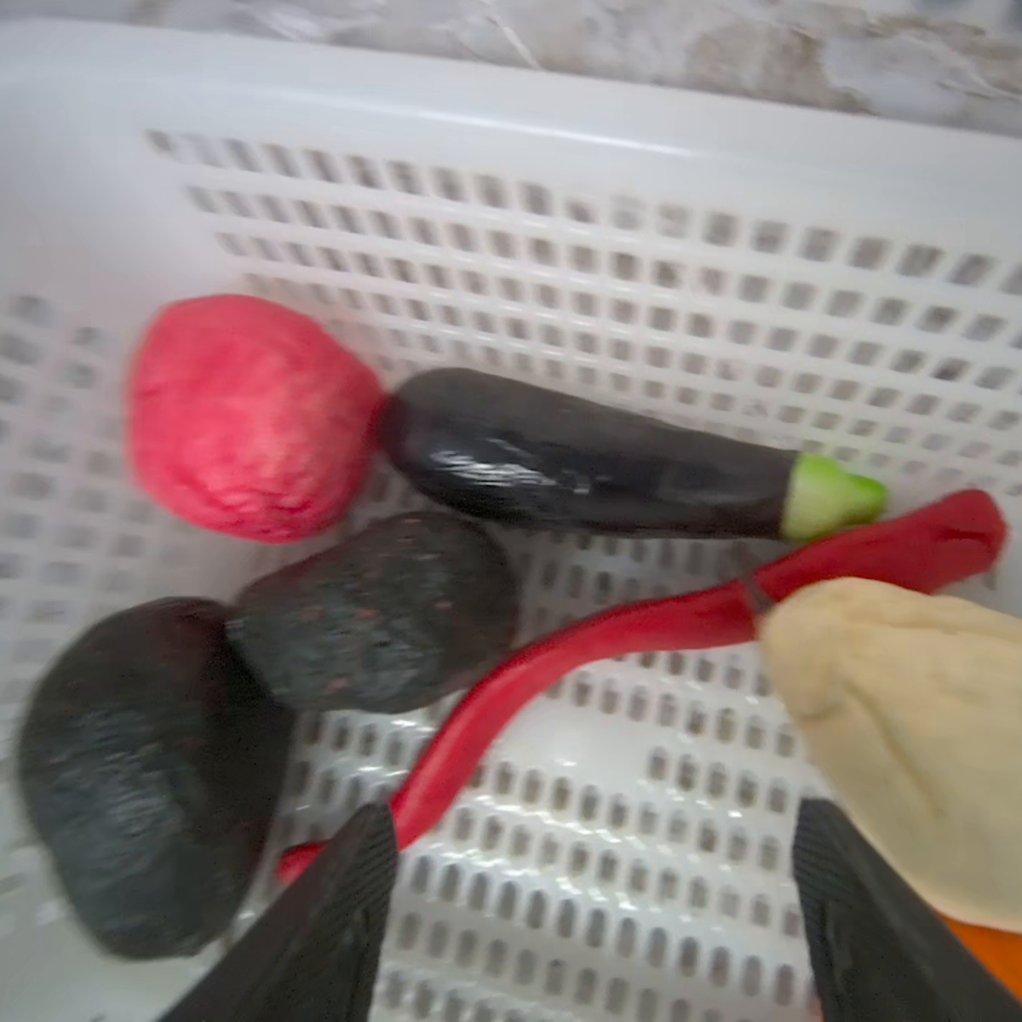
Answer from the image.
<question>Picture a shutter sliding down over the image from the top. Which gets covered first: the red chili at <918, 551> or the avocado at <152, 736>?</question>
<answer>the red chili</answer>
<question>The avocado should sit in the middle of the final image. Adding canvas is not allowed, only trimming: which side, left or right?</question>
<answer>right</answer>
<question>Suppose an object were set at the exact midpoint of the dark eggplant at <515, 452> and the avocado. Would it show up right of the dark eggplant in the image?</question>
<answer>no</answer>
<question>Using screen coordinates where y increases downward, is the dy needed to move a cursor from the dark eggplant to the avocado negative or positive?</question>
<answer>positive</answer>
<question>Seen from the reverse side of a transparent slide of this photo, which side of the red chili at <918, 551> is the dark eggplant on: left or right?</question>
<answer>right</answer>
